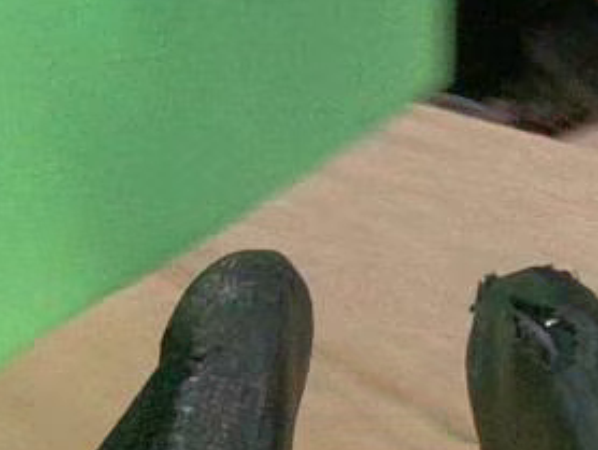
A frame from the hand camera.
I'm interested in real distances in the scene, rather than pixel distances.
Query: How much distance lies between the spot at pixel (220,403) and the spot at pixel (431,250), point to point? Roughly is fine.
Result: About 358mm.
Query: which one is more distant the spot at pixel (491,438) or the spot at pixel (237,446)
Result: The spot at pixel (491,438).
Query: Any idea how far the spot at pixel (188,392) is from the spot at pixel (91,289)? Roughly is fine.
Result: About 313mm.
